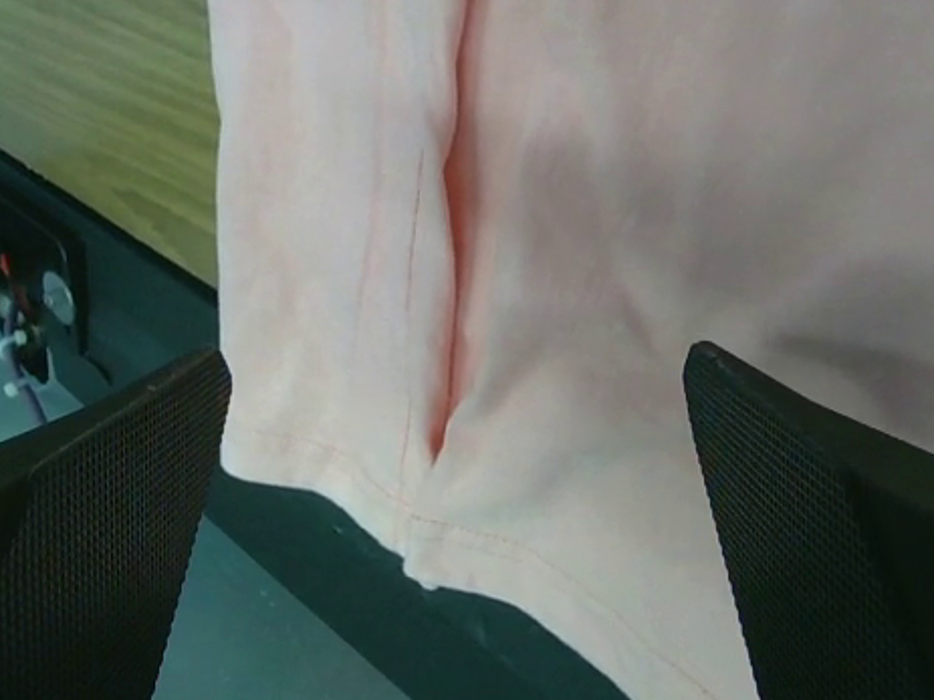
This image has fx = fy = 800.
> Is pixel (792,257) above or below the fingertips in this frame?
above
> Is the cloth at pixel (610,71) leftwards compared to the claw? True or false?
false
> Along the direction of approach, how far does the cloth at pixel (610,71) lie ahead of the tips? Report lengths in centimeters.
6.0 centimeters
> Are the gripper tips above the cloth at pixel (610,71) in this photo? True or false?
false
